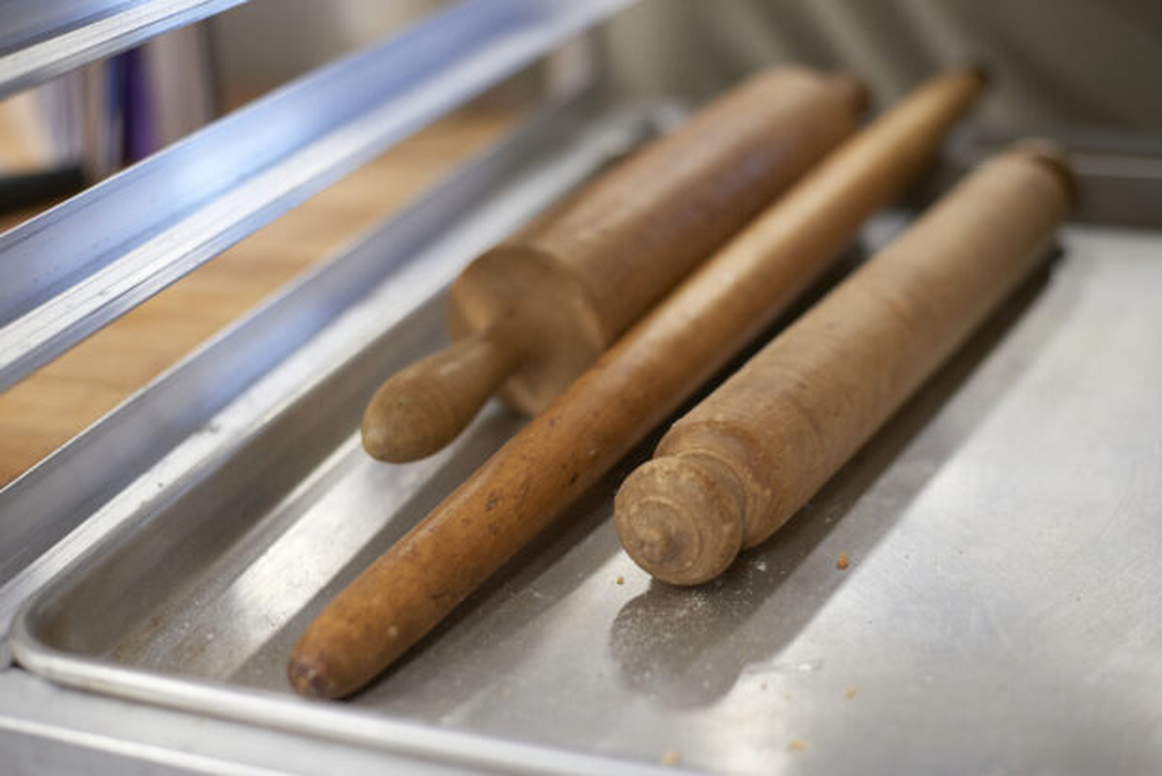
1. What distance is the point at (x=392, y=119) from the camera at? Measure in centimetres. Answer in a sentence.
From where the picture was taken, the point at (x=392, y=119) is about 100.1 centimeters away.
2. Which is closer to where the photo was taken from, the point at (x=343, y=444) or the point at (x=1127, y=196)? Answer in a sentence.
Out of the point at (x=343, y=444) and the point at (x=1127, y=196), closest to the camera is the point at (x=343, y=444).
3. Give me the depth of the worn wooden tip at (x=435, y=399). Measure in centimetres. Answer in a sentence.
The range from the camera to the worn wooden tip at (x=435, y=399) is 84.9 centimeters.
